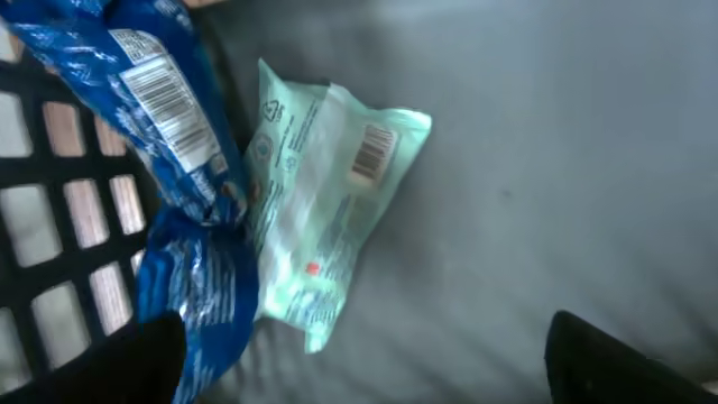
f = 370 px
- Suppose someone pokes the blue packet at x=120, y=46 so it slides right in the picture; does it go away from the centre or toward the centre of the frame?
- Toward the centre.
- From the camera's view, which way should the blue packet at x=120, y=46 be slid if it is meant to get closer to the green packet at x=332, y=150 sideways: left or right?
- Right.
- If the picture were flipped upside down, would the blue packet at x=120, y=46 be above the green packet at x=332, y=150?
- No.
